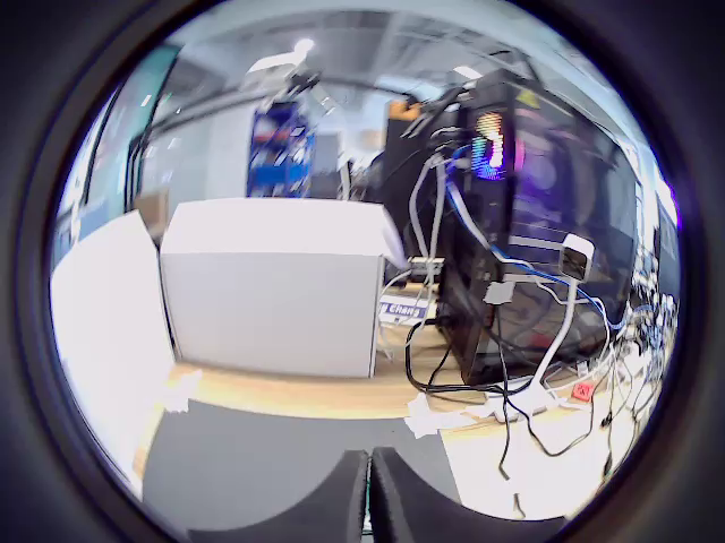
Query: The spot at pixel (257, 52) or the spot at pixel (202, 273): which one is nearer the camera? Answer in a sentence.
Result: The spot at pixel (202, 273) is in front.
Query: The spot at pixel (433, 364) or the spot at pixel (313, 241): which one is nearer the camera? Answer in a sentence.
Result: The spot at pixel (313, 241) is in front.
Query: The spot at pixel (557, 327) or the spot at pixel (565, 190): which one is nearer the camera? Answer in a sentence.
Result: The spot at pixel (565, 190) is in front.
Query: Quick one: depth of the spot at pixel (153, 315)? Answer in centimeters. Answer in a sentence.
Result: It's 37.9 cm away.
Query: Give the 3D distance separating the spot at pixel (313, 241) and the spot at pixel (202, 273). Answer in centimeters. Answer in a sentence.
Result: My estimate is 17.1 cm.
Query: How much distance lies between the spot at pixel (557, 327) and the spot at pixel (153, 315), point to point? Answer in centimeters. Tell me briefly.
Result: Somewhere around 64.4 cm.
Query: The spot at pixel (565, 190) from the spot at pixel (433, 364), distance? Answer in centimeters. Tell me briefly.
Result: Close to 35.7 cm.
